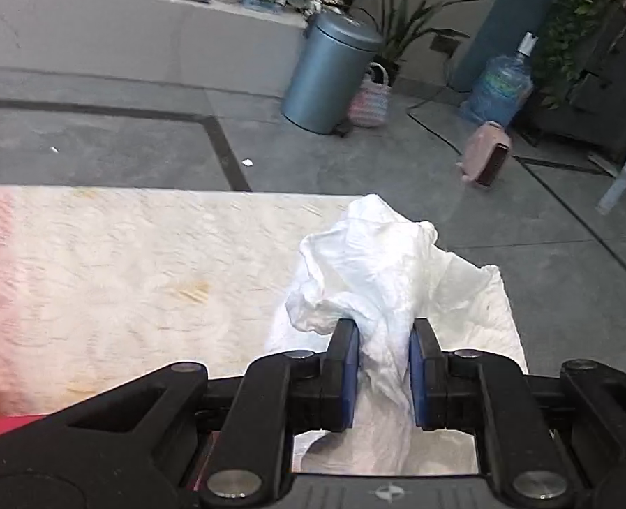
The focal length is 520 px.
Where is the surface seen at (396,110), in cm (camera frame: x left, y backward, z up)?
(-36.5, -225.6, 64.3)

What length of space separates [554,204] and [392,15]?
1091mm

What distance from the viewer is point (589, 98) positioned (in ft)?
8.25

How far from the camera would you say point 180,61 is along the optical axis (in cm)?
163.0

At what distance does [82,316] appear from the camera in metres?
0.44

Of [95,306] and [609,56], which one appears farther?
[609,56]

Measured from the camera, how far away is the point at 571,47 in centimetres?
231.4

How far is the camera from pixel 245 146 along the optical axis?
1.56 m

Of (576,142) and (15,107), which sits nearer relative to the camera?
(15,107)

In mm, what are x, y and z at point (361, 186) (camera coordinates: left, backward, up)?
(-153, -1636, 213)

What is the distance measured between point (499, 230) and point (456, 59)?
1.11 metres

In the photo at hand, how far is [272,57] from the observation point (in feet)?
5.79

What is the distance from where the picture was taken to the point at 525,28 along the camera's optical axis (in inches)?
94.59

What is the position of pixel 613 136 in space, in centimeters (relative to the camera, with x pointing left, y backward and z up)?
(-193.9, -291.9, 74.9)

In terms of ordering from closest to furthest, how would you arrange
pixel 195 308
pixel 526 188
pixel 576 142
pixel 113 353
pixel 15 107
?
pixel 113 353 < pixel 195 308 < pixel 15 107 < pixel 526 188 < pixel 576 142

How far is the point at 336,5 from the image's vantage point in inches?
71.66

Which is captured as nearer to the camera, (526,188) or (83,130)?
(83,130)

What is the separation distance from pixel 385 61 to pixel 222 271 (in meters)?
1.69

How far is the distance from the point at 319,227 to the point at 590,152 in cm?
309.8

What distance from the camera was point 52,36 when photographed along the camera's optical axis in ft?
4.52

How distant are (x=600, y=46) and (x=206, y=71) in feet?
6.54

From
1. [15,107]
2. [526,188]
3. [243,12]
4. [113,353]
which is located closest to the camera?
[113,353]

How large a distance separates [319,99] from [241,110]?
271 millimetres
